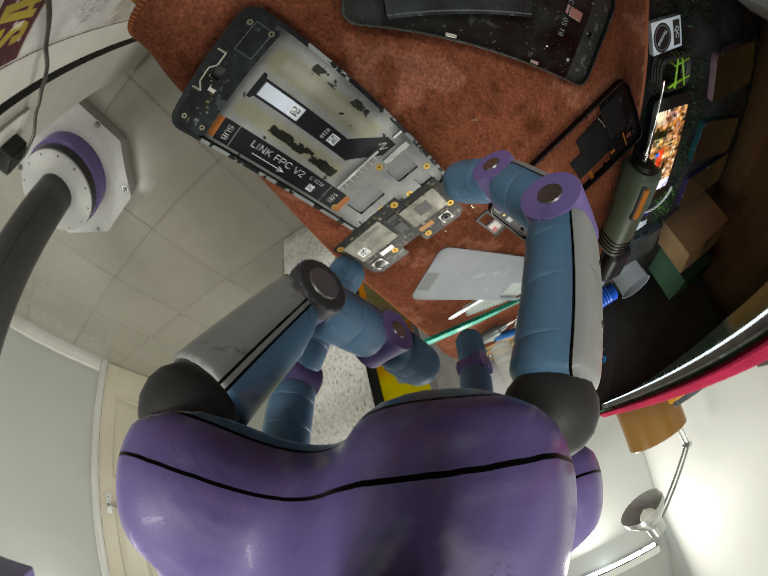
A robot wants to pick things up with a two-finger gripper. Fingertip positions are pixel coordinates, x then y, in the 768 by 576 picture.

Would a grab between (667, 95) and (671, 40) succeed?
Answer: Yes

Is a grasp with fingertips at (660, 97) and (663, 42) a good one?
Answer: Yes

